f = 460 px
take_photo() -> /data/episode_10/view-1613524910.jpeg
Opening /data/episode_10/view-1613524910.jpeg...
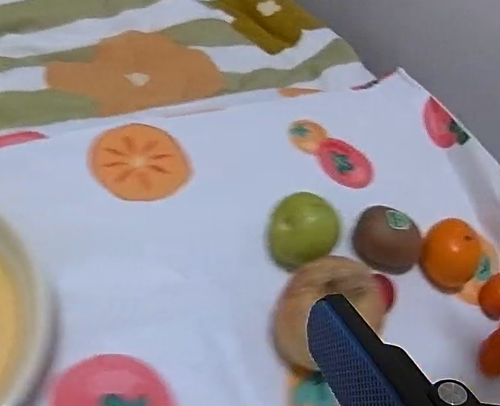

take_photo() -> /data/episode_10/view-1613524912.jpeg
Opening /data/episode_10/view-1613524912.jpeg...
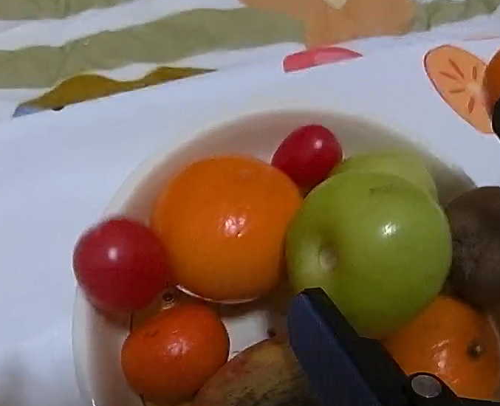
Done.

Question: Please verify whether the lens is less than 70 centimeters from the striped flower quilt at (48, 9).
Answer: yep

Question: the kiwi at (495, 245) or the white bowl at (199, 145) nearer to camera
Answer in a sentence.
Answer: Measured from the camera, the closer of the kiwi at (495, 245) and the white bowl at (199, 145) is the kiwi.

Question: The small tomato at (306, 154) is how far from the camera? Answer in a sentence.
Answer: Along the camera's viewing axis, the small tomato at (306, 154) is 20.2 centimeters out.

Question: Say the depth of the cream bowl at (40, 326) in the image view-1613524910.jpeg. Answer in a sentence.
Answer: Seen from the camera, the cream bowl at (40, 326) in the image view-1613524910.jpeg lies at a depth of 22.6 centimeters.

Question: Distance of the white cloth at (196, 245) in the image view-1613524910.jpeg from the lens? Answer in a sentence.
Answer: From the lens, the white cloth at (196, 245) in the image view-1613524910.jpeg is about 32.9 centimeters away.

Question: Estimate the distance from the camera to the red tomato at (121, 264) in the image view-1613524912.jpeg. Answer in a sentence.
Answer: The estimated depth of the red tomato at (121, 264) in the image view-1613524912.jpeg from the camera is 13.9 centimeters.

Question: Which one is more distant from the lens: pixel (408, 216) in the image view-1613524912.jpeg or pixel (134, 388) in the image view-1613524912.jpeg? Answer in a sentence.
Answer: Looking at pixel (408, 216) in the image view-1613524912.jpeg and pixel (134, 388) in the image view-1613524912.jpeg, the one further back is pixel (134, 388) in the image view-1613524912.jpeg.

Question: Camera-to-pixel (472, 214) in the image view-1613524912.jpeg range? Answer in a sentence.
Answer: From the look of it, pixel (472, 214) in the image view-1613524912.jpeg is 15.8 centimeters from the camera.

